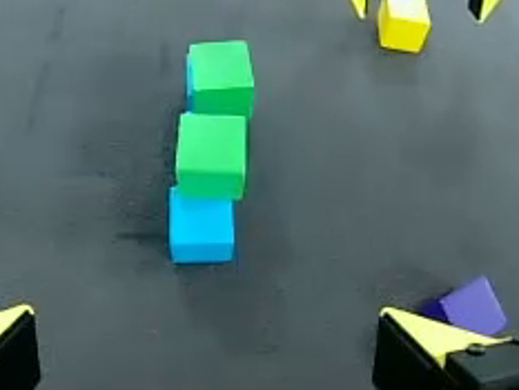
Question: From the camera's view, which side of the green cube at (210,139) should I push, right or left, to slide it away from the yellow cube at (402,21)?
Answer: Right.

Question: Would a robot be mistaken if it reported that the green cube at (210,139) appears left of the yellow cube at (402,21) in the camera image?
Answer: No.

